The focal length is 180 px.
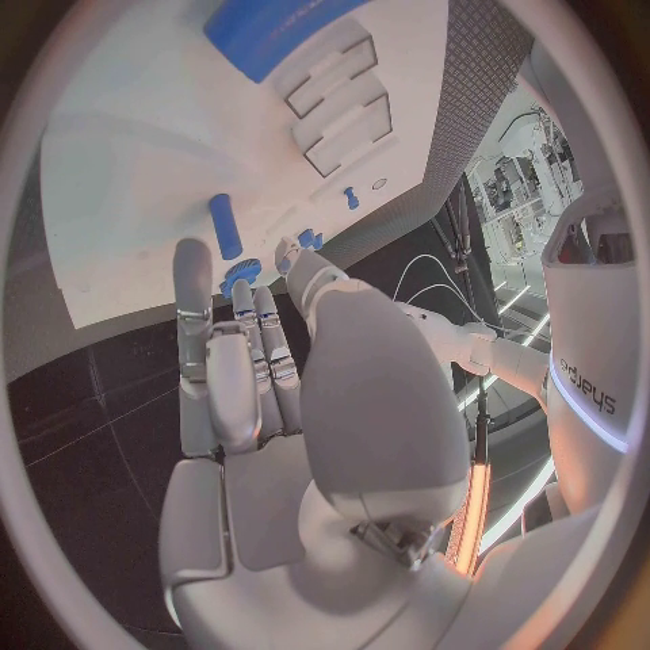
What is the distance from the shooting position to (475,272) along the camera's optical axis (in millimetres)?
1060

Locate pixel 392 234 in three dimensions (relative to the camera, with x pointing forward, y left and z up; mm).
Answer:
(551, -245, 240)

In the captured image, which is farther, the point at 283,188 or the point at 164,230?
the point at 283,188

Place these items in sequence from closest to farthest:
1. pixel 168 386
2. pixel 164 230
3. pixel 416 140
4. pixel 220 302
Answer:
1. pixel 164 230
2. pixel 416 140
3. pixel 220 302
4. pixel 168 386

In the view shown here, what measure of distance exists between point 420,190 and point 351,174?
8.81 inches

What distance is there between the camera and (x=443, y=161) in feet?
0.689

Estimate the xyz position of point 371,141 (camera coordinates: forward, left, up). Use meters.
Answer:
(0.115, -0.043, 0.119)

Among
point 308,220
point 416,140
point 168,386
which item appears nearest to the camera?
point 416,140

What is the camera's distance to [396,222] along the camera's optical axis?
447 mm

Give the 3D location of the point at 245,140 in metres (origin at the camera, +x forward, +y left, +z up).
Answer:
(0.092, 0.048, 0.099)

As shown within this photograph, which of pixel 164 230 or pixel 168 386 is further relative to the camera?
pixel 168 386

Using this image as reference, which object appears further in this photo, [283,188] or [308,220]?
[308,220]

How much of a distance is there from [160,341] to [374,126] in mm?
853

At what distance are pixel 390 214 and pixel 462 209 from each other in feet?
1.442

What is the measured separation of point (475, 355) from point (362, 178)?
48.9cm

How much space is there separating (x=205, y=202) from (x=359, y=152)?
14.6 cm

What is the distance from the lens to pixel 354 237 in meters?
0.418

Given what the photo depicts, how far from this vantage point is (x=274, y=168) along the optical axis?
0.129 meters

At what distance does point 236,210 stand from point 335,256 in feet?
1.253

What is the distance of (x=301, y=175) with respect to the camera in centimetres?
15.0

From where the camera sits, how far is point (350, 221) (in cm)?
31.1

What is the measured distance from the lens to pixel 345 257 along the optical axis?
23.11 inches

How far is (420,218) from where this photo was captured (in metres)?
0.498
